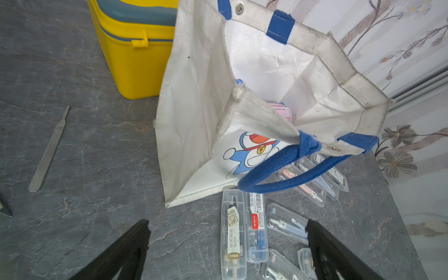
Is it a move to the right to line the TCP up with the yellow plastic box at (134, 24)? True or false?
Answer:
False.
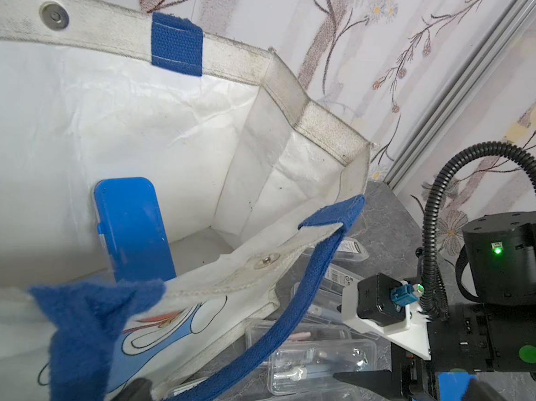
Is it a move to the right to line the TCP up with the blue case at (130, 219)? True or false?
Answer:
False.
